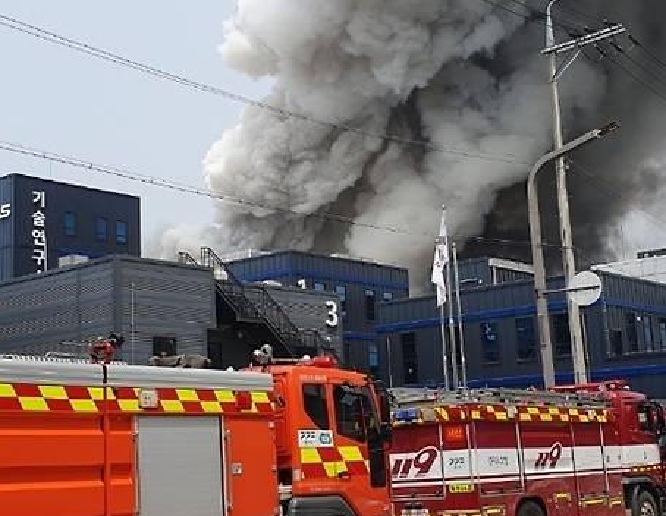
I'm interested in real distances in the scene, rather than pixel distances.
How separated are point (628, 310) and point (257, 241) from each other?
29333 millimetres

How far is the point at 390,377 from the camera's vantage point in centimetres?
5413

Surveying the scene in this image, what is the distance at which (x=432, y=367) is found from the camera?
5257 centimetres

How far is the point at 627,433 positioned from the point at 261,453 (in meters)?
9.87

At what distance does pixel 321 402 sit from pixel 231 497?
189 centimetres

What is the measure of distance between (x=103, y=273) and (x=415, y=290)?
40.2 m

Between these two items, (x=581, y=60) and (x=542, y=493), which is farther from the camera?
(x=581, y=60)

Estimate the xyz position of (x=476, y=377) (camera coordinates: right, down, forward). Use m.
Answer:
(7.00, 5.85, 51.27)

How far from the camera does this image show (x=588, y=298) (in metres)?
21.0

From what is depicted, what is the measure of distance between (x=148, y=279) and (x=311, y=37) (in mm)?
34991

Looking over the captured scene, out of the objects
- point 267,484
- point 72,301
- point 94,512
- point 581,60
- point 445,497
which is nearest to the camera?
point 94,512

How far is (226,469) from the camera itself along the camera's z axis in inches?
380

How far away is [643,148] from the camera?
64628 millimetres

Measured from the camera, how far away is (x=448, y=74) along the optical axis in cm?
6593

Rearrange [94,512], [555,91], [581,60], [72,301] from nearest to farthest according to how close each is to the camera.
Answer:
1. [94,512]
2. [555,91]
3. [72,301]
4. [581,60]

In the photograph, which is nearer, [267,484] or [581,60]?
[267,484]

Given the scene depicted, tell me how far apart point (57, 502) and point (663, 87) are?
187ft

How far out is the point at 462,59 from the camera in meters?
64.7

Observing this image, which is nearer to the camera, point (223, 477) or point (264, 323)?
point (223, 477)

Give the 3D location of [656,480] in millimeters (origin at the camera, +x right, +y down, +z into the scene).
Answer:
(5778, 3972, 18614)

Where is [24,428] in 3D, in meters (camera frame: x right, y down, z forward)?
(-2.30, 1.28, 7.96)

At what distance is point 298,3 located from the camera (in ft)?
212

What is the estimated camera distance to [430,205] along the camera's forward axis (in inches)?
2631
